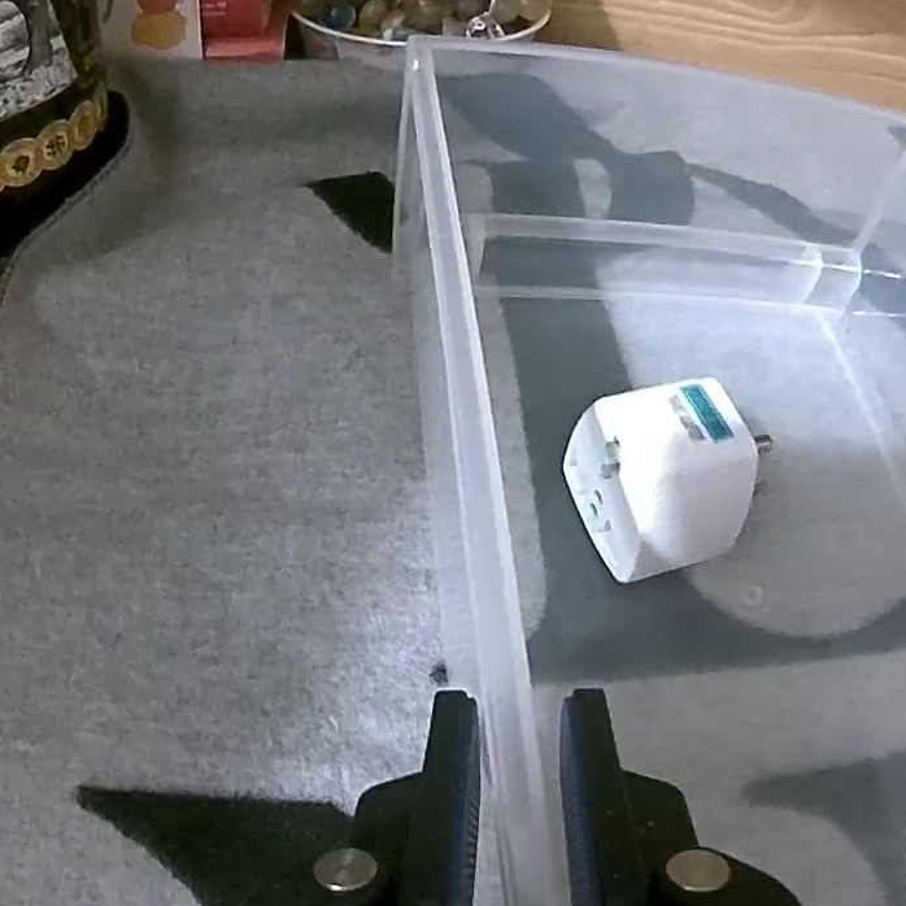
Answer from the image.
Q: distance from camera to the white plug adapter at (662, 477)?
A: Roughly 157 millimeters.
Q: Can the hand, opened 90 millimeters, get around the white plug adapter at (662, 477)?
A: Yes.
